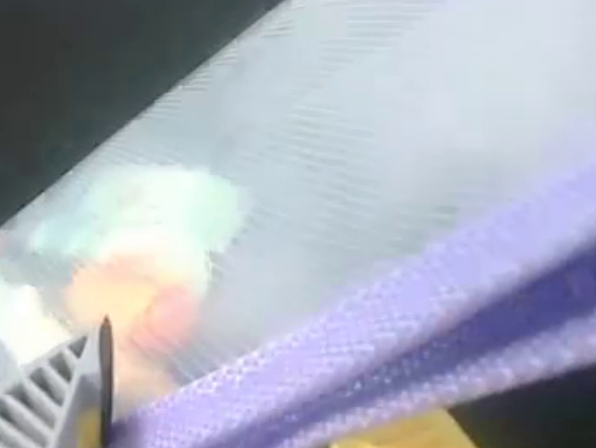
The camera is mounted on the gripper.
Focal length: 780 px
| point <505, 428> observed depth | 0.241 m. |
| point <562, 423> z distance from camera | 0.242 m. |
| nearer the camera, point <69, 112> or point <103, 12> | Point <69, 112>. |
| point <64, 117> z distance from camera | 0.348 m. |
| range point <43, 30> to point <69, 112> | 0.076 m. |
